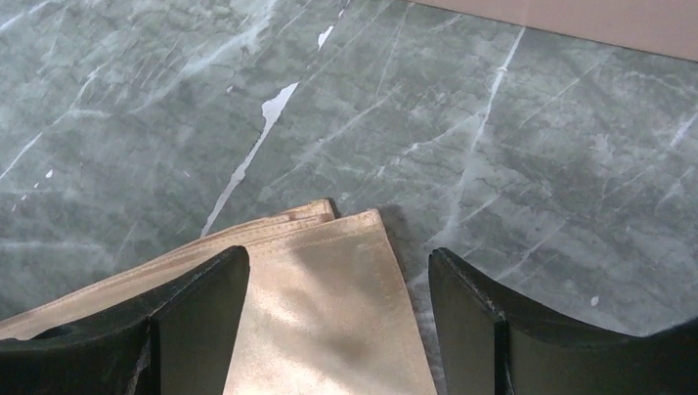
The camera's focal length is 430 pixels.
[request] Camera-to-point at x=327, y=219 range? (in millimetres) A rough figure will do.
[reply] 178 mm.
[request] Can you tell how far the point at x=129, y=134 is from the camera? (in millimetres) A rough figure will do.
[reply] 216 mm.
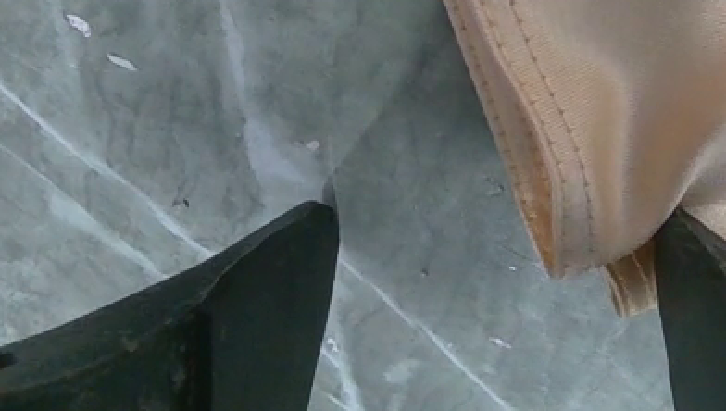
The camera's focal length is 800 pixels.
[request] Camera-to-point at x=428, y=171 range? (in millimetres) A rough figure will do.
[reply] 149 mm.
[request] Can you tell how far the point at x=113, y=200 is from the camera? (in millimetres) A rough figure will do.
[reply] 166 mm.
